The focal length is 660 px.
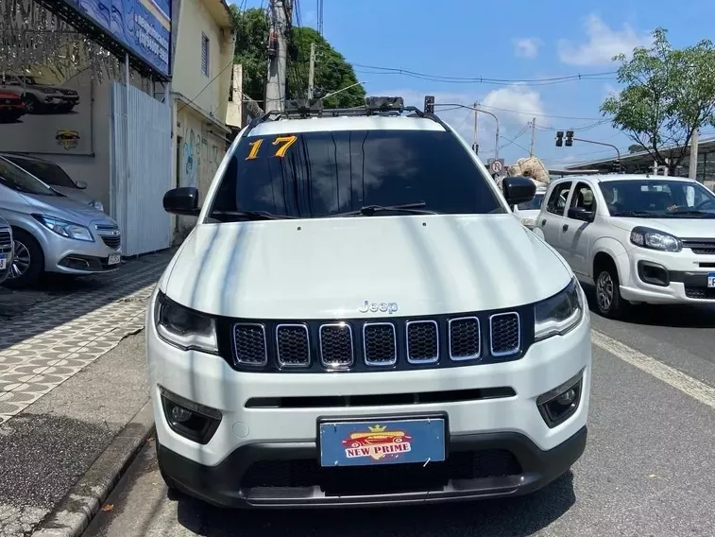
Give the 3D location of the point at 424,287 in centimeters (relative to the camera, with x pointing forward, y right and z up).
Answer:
(264, 27, -8)

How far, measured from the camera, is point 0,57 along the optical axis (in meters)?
11.0

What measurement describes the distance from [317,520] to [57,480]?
132cm

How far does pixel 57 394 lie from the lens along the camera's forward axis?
440 cm

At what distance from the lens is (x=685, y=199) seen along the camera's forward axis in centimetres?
776

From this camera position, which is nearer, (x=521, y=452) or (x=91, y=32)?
(x=521, y=452)

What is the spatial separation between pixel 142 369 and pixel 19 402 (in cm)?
100

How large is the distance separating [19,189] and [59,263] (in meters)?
1.09

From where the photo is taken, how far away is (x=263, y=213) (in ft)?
11.9

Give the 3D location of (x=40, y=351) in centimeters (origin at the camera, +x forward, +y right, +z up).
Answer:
(546, -263, -68)

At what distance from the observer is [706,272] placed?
6.61 meters

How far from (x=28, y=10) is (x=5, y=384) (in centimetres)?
703

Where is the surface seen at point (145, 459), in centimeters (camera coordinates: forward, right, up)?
(372, -119, -107)

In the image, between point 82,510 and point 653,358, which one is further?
point 653,358

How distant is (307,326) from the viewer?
8.18ft

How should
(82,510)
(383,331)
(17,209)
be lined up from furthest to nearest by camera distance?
(17,209), (82,510), (383,331)

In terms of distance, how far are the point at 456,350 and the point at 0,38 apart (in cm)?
1082

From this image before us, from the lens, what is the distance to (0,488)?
312cm

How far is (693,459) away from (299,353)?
8.15 ft

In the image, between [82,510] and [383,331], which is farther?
[82,510]

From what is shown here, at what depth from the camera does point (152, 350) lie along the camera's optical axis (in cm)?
276

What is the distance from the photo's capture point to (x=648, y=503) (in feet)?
10.2

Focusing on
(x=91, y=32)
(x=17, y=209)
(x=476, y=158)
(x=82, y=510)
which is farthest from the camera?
(x=91, y=32)
